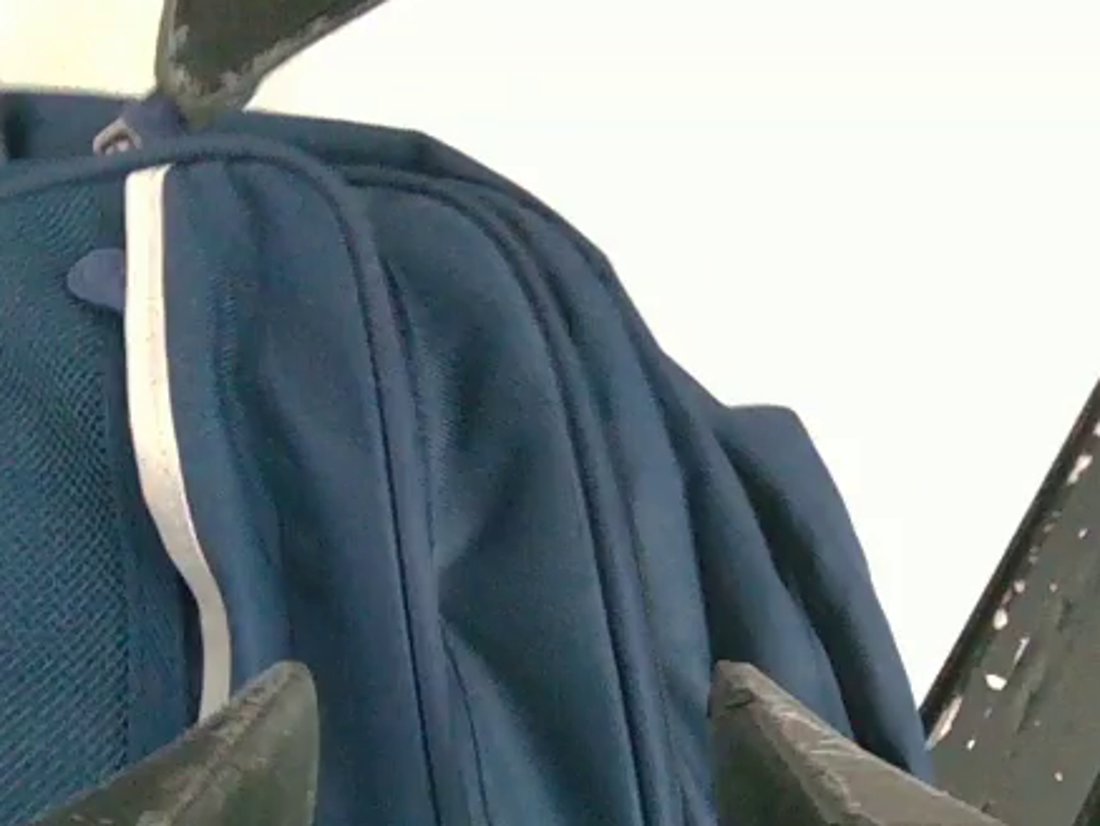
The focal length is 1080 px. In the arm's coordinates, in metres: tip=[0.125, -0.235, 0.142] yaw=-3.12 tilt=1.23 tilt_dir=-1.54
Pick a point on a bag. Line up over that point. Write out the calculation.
Bag: pixel (182, 409)
Going straight down, the gripper lands at: (525, 759)
Gap right in the image ≈ -0.064 m
Gap up in the image ≈ 0.062 m
Image right, in the arm's axes = (cos(yaw), sin(yaw)) = (cos(-3.12), sin(-3.12)) = (-1.000, -0.022)
Image up, in the arm's axes = (-sin(yaw), cos(yaw)) = (0.022, -1.000)
Move = gap right * image right + gap up * image up = -0.064 * (-1.000, -0.022) + 0.062 * (0.022, -1.000) = (0.065, -0.061) m
Target = tip + move = (0.125, -0.235) + (0.065, -0.061) = (0.190, -0.296) m
Distance to move = sqrt(0.065^2 + (-0.061)^2) = 0.089 m
Lined up before the move (within 0.02 m)? 0.089 >= 0.02, so no
